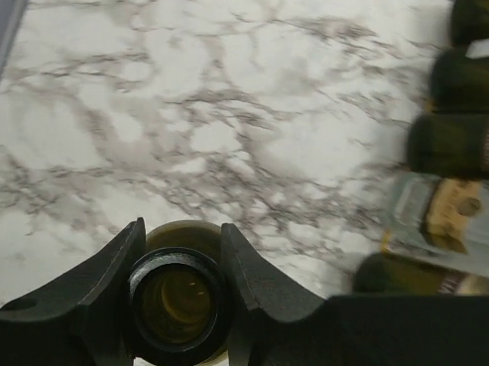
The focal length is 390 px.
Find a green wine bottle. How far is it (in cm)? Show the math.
Pixel: (462, 145)
Endpoints: (460, 114), (460, 177)
Span in the image = 177 - 114 = 63 px
Actual span ≈ 6.1 cm
Depth = focal length · actual span / span in the image = 390 · 6.1 / 63 = 37.8 cm
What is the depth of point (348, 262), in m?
0.42
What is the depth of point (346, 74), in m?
0.47
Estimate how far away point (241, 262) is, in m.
0.10
